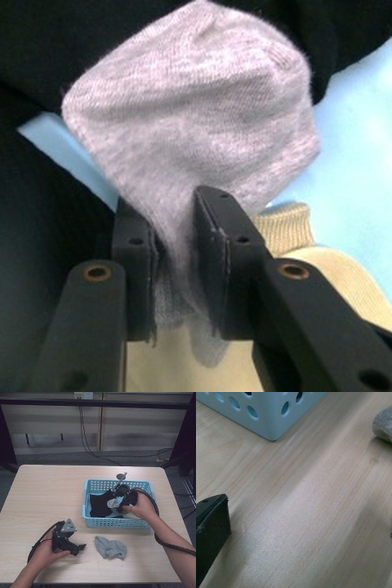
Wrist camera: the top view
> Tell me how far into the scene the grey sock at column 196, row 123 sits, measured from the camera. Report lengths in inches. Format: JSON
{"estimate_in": 3.6}
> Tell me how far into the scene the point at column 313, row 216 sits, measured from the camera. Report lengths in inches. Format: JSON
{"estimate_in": 5.9}
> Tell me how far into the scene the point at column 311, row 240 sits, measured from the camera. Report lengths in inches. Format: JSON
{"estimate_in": 5.7}
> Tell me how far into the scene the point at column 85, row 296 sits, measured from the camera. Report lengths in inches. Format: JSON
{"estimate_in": 2.4}
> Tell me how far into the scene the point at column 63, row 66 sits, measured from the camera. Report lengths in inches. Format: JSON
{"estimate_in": 4.9}
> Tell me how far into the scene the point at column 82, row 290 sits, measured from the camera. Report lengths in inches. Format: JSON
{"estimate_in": 2.5}
